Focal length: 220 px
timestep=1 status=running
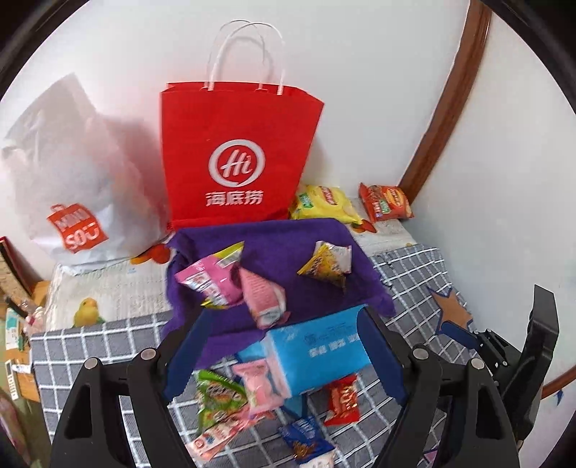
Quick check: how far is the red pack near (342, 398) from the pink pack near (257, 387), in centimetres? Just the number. 11.4
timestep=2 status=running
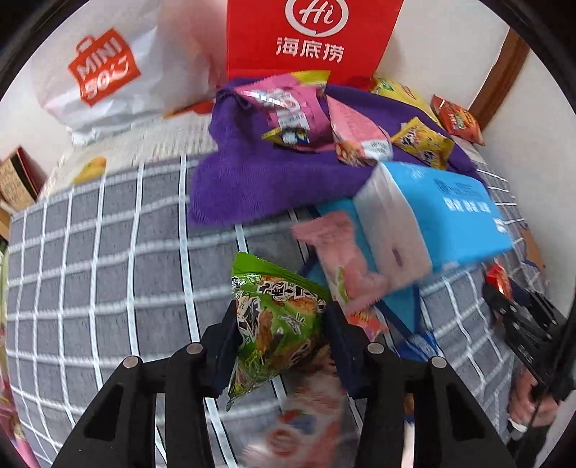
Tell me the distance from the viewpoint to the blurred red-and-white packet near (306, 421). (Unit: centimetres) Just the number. 10.4
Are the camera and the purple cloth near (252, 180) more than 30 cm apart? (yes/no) No.
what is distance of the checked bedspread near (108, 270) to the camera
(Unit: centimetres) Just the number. 12.8
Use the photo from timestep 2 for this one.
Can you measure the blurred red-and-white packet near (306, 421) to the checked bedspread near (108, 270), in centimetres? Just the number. 17.2
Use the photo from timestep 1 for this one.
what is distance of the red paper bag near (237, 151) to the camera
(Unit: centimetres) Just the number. 29.5
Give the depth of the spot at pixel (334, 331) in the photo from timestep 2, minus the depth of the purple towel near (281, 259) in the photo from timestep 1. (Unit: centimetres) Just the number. -31.1
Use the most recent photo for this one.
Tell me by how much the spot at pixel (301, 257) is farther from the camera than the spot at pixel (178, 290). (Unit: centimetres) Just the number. 2.2
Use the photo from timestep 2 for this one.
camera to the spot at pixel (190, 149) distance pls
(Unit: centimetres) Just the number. 19.9
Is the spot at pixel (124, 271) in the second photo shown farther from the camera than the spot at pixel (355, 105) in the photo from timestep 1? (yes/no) No.
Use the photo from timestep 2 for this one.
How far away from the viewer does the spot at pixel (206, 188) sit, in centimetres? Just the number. 14.5
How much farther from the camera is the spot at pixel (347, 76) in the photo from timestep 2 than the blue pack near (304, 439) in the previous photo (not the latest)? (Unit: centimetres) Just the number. 5.3
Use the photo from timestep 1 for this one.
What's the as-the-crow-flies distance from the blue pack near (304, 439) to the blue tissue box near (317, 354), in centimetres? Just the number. 11.5
